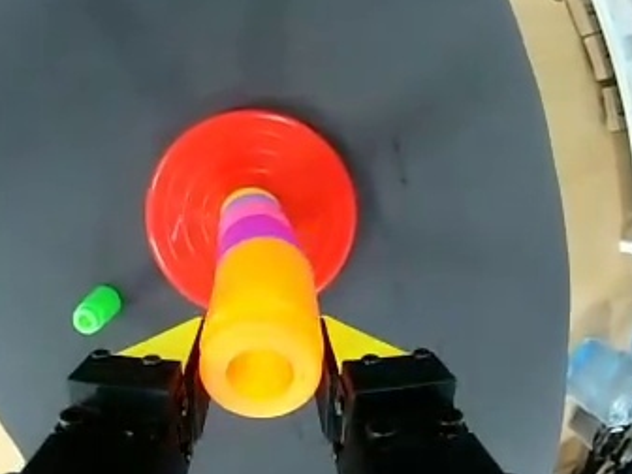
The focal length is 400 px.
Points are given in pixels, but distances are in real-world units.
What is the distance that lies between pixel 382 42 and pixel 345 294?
22.7 centimetres

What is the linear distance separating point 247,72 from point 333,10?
9.7 cm

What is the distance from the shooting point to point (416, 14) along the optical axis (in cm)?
32.0

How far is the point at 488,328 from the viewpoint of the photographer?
15.13 inches

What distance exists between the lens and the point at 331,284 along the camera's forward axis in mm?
348

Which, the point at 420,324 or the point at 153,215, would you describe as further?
the point at 420,324

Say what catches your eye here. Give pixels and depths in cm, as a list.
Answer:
- orange cylinder (264, 330): 9.1 cm

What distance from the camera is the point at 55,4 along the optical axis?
0.263 meters

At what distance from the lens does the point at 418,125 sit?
1.107ft

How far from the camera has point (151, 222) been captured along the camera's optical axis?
0.294 m

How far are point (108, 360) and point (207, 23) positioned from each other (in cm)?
29.9

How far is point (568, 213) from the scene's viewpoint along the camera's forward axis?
1.293m

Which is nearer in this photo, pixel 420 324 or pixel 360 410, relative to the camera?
pixel 360 410

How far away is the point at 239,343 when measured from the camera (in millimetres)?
89

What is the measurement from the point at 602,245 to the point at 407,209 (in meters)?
1.508

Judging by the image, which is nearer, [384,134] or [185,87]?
[185,87]

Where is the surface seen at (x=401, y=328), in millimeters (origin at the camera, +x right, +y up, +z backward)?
(81, -88, -367)

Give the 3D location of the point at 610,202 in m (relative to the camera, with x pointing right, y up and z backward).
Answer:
(1.234, 0.090, -1.325)
